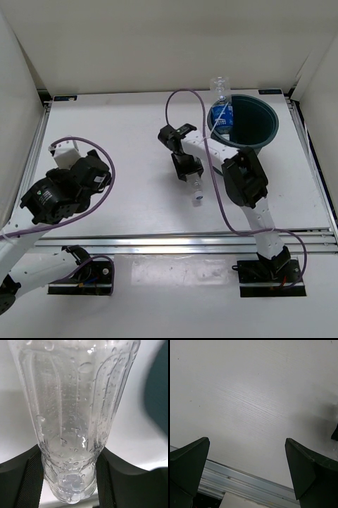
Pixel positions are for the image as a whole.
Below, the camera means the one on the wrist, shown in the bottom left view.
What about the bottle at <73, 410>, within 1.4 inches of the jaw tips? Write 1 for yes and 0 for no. 0
